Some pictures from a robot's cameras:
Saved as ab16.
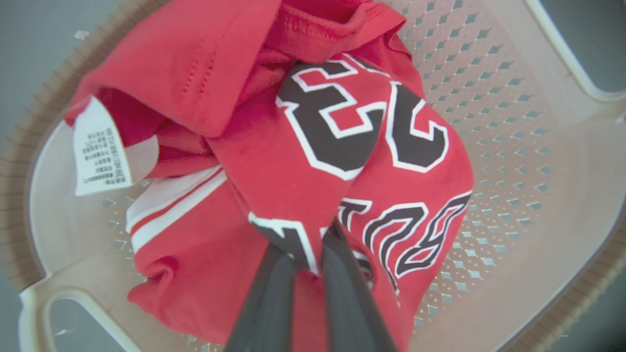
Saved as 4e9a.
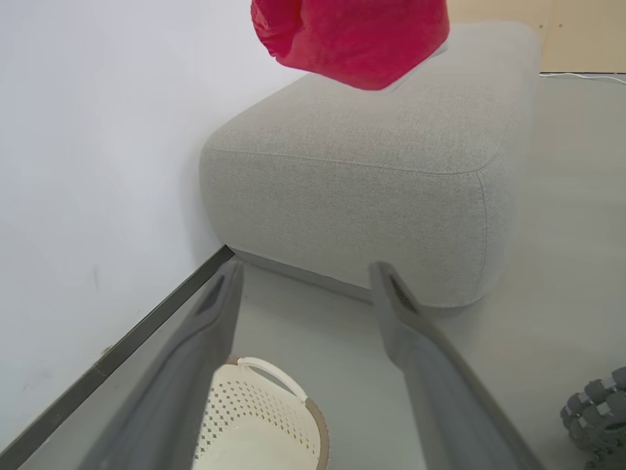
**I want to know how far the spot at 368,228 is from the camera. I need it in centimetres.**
Approximately 45.6 cm.

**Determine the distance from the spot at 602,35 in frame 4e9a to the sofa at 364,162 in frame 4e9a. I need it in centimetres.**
Close to 182.6 cm.

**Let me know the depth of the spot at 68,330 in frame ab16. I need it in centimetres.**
Roughly 21.3 cm.

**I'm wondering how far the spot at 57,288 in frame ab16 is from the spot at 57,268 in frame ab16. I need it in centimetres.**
About 1.2 cm.

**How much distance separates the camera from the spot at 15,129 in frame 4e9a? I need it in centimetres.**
43.2 cm.

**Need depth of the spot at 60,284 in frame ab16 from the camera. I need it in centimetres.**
It's roughly 13.3 cm from the lens.

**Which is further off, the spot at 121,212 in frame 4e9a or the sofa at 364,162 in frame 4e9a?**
The spot at 121,212 in frame 4e9a, it's more distant.

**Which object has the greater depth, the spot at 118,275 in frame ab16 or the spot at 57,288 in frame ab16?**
The spot at 118,275 in frame ab16 is more distant.

